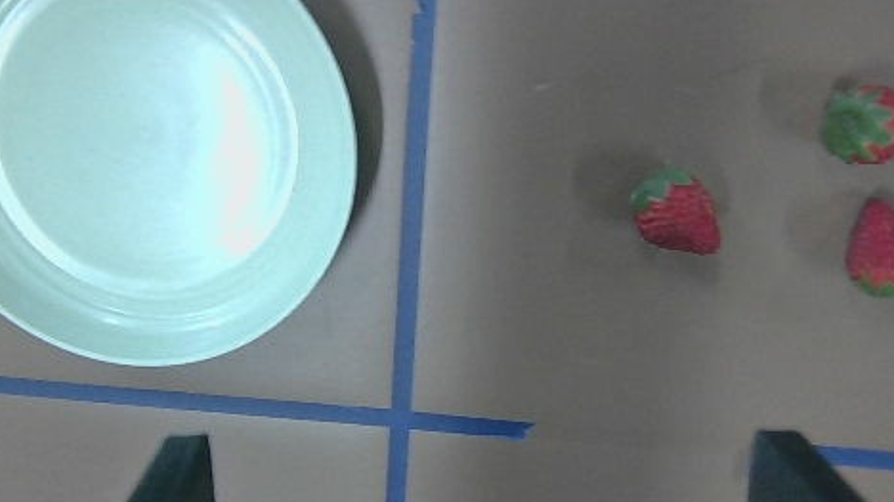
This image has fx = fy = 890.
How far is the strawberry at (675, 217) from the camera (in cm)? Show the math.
Physical size ~ 3.2 cm
Opposite edges: (675, 168), (675, 249)
Apparent size = 249 - 168 = 81 px
Depth = focal length * physical size / apparent size = 890 * 3.2 / 81 = 35.2 cm
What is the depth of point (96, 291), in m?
0.412
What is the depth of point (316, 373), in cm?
42.6
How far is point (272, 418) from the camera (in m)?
0.437
